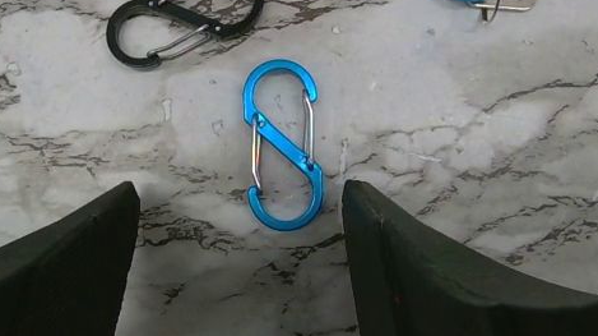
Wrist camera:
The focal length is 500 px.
Q: Poking the blue clip near x=264, y=129 so it drifts toward the black clip near x=151, y=3: left or right side, as the camera sees it?
A: right
Q: Does the blue clip near x=264, y=129 sit sideways between the black clip near x=151, y=3 and the image's left edge?
A: no
Q: Scanning the photo bottom row first and moving up, which gets encountered earlier, the black clip near x=151, y=3 or the blue clip near x=264, y=129?
A: the blue clip
